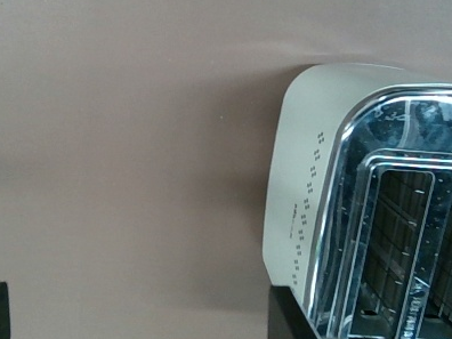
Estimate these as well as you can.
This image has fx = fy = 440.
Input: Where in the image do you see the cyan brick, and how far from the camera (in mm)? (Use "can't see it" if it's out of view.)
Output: can't see it
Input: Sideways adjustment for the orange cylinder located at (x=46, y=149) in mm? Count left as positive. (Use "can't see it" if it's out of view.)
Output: can't see it
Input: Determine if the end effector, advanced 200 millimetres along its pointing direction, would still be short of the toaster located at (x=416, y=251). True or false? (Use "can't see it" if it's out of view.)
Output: False
